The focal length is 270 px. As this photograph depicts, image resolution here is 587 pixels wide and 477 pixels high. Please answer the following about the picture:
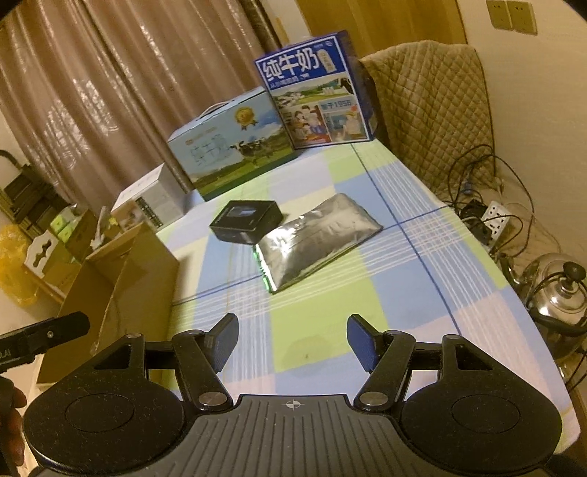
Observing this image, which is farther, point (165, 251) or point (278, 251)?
point (165, 251)

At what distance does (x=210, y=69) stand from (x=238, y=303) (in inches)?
55.76

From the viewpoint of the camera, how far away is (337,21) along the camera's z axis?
0.53m

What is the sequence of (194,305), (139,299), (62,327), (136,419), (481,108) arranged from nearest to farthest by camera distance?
1. (136,419)
2. (62,327)
3. (139,299)
4. (194,305)
5. (481,108)

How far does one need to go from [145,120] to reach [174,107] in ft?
0.63

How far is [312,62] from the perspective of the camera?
511 mm

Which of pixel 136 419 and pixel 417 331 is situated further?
pixel 417 331

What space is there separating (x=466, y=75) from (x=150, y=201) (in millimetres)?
1005

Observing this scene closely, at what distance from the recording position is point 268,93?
56.9cm

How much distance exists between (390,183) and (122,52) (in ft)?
5.23

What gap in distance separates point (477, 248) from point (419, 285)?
0.10 metres

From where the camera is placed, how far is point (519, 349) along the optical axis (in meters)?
0.21

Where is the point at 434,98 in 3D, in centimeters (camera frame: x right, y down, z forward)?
(41.7, -45.4, 62.9)

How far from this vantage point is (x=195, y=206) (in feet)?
2.43

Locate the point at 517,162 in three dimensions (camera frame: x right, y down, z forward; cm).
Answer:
(73.2, -29.9, 63.0)

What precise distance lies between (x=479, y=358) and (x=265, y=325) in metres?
0.34

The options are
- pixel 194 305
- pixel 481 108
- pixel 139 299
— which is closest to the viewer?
pixel 139 299

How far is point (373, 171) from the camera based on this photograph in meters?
0.53

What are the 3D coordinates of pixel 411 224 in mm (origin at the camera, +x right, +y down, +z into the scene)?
(188, -46, 400)

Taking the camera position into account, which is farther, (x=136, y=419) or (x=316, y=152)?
(x=316, y=152)

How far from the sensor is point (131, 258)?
1.365ft

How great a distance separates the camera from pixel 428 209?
406mm

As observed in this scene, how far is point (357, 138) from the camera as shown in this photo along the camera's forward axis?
63.0 cm
